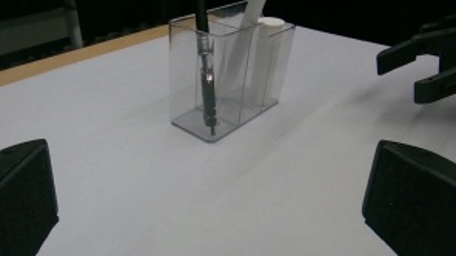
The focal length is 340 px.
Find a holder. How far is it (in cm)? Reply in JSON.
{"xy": [251, 48], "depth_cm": 29.4}
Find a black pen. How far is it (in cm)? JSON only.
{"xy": [205, 47], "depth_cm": 27.1}
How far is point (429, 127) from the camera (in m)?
0.35
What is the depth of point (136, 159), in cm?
30.4
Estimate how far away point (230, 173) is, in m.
0.29
